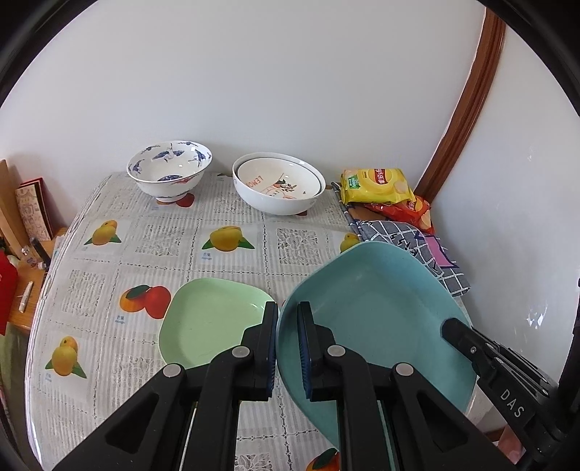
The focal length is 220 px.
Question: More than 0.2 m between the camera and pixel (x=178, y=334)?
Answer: yes

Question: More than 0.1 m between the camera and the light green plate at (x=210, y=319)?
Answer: yes

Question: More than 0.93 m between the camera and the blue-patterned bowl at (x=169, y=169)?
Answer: no

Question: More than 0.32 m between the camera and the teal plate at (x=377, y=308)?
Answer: no

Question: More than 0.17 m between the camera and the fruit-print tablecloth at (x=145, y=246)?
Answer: yes

